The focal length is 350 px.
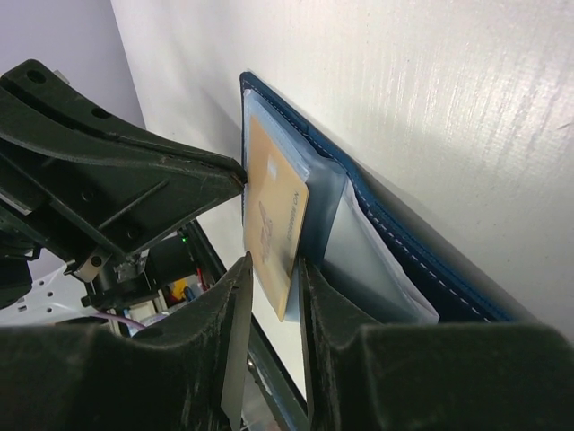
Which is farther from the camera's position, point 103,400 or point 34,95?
point 34,95

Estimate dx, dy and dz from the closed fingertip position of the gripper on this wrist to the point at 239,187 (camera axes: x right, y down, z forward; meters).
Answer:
(-0.018, -0.034, 0.019)

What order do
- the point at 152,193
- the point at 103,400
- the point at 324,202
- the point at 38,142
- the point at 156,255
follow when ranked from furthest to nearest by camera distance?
the point at 156,255 → the point at 152,193 → the point at 38,142 → the point at 324,202 → the point at 103,400

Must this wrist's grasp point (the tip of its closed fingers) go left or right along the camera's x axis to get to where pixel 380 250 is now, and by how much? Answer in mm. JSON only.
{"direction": "right", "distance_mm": 32}

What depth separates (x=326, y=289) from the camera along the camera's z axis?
10.4 cm

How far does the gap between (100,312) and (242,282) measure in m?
0.396

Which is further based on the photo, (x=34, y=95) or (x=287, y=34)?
(x=34, y=95)

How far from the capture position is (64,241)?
7.28 inches

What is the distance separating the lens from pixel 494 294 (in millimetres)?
81

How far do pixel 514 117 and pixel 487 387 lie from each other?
0.176 feet

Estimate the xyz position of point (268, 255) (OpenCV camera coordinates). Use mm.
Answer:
(-10, 18, 168)

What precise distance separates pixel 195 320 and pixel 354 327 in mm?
37

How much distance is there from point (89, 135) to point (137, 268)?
317 millimetres

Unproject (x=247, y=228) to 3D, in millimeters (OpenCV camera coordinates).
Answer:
(-23, 6, 195)

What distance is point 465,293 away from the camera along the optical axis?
0.084 meters

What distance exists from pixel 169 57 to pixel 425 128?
10.94 inches

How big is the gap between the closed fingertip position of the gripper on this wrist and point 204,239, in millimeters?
300

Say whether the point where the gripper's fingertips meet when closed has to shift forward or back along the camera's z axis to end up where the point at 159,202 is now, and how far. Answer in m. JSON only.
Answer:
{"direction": "forward", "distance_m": 0.031}

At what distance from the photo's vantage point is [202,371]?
6.5cm

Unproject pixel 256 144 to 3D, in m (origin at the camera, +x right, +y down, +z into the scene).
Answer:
(-0.014, -0.032, 0.153)

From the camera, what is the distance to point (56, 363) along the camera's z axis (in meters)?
0.032

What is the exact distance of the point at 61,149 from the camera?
0.154m

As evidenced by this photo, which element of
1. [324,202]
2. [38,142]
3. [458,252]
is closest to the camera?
[458,252]

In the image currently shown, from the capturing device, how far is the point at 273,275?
16.8 cm

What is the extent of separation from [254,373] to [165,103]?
32.8cm

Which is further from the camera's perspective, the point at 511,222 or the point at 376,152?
the point at 376,152

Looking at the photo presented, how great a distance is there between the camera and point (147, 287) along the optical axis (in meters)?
0.456
